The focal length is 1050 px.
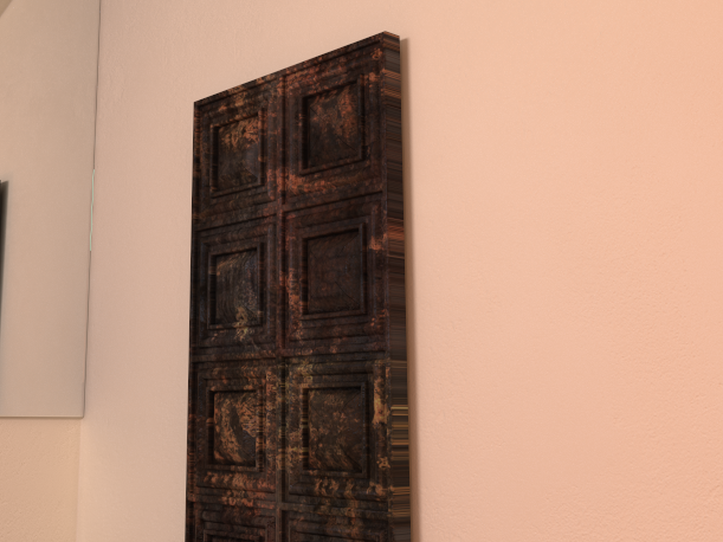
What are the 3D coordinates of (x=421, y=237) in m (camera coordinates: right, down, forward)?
(0.12, -0.07, 2.08)

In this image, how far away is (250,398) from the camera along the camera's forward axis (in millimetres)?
2294

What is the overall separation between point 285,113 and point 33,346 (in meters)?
1.01

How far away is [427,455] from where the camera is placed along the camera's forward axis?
2013 millimetres

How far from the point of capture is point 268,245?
230 centimetres

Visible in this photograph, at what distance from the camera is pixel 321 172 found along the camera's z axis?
2228 mm

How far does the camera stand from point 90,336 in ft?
9.49

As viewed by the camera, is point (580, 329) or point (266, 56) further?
point (266, 56)

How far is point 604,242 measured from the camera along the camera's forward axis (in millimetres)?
1798

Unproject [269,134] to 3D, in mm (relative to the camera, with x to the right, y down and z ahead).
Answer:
(-208, -308, 2352)

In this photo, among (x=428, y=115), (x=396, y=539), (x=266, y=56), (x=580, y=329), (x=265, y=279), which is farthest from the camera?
(x=266, y=56)

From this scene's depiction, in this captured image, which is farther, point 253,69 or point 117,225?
point 117,225

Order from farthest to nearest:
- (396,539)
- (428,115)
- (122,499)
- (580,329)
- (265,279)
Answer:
(122,499)
(265,279)
(428,115)
(396,539)
(580,329)

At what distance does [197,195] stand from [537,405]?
1053mm

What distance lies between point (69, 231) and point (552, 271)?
1.55 m

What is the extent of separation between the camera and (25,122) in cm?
284

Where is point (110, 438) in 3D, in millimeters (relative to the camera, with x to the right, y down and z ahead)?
(-670, 449, 2768)

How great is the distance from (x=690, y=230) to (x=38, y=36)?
198 centimetres

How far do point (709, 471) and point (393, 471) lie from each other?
1.91ft

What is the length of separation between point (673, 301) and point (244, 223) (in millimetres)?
1033

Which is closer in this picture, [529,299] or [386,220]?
[529,299]

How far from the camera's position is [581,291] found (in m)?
1.82

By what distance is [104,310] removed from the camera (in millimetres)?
2856
